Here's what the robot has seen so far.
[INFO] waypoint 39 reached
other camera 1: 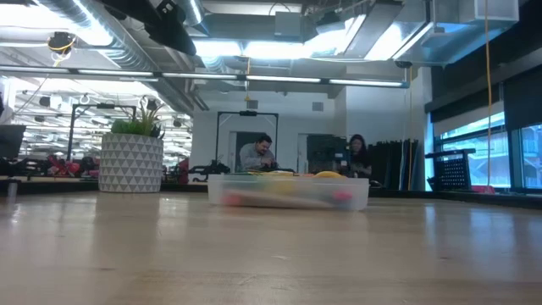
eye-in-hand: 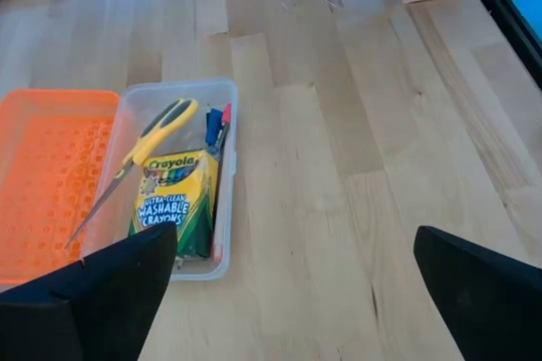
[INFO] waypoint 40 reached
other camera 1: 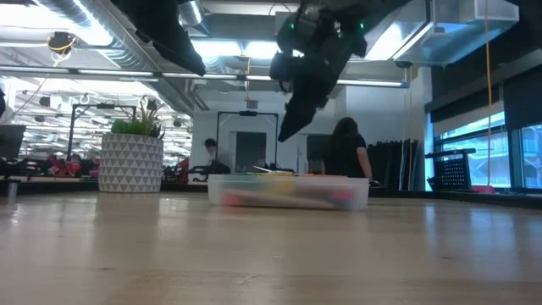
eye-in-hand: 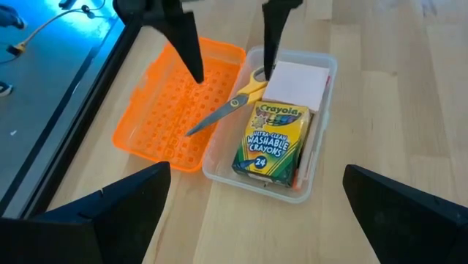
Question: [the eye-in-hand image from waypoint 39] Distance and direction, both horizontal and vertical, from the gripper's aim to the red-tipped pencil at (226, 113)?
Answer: left 55 millimeters; up 6 millimeters

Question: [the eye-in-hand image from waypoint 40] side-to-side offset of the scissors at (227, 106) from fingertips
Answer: left 22 millimeters

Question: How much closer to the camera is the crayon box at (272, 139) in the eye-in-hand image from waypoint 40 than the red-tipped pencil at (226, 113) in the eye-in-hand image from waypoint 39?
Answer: 67 millimeters

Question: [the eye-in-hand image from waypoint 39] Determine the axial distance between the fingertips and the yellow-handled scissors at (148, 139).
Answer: 237 millimeters

